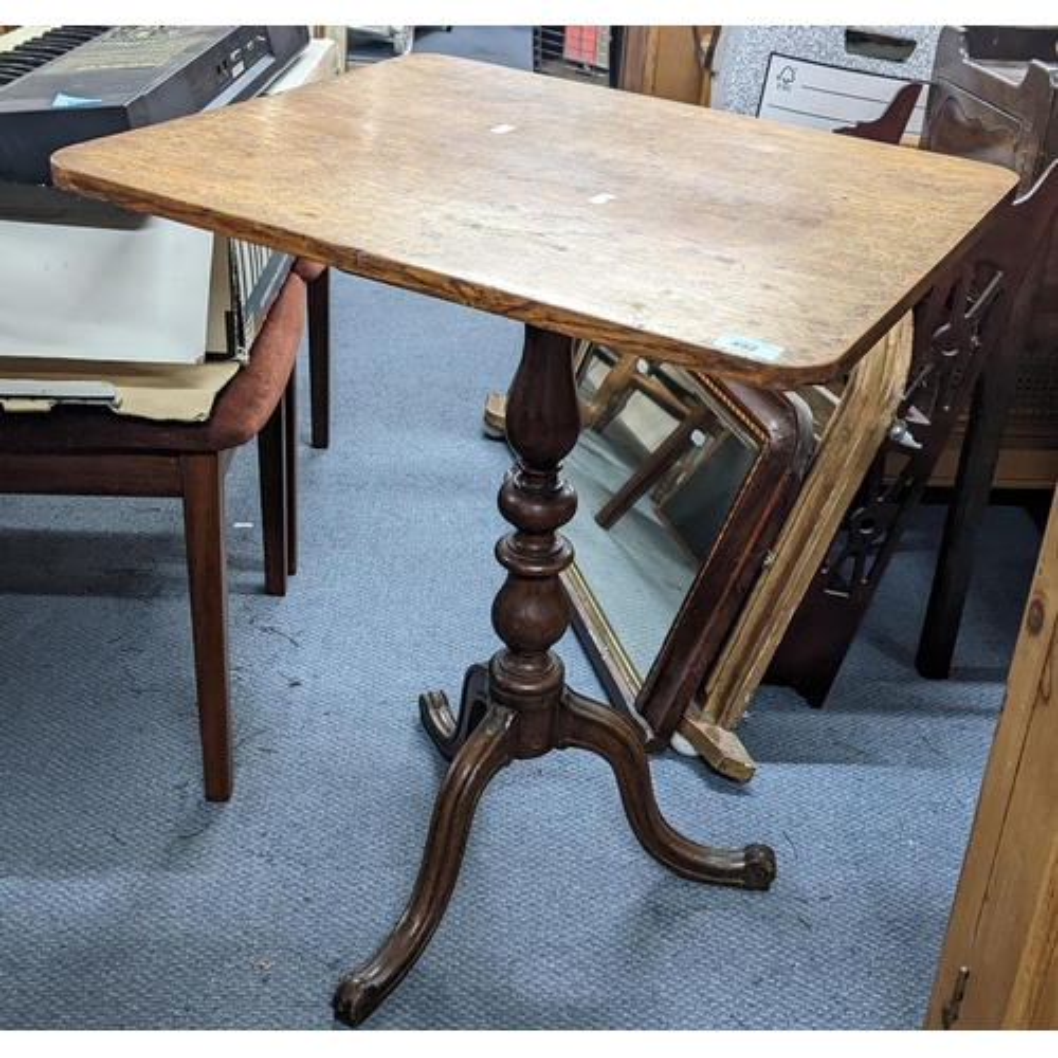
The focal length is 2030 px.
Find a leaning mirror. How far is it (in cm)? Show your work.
Pixel: (669, 521)
Edge pixels: (648, 745), (695, 373)
Span in pixels = sqrt((695 - 648)^2 + (745 - 373)^2) = 375 px
True span: about 47.3 cm
Depth = focal length * true span / span in pixels = 2030 * 47.3 / 375 = 256.1 cm
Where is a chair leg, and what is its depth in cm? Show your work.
Pixel: (210, 610)
Edge pixels: (202, 458), (219, 796)
Span in pixels = sqrt((219 - 202)^2 + (796 - 458)^2) = 338 px
True span: about 36.6 cm
Depth = focal length * true span / span in pixels = 2030 * 36.6 / 338 = 219.8 cm
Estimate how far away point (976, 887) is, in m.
1.88
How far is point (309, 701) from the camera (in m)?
2.50
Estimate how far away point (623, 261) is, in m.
1.65
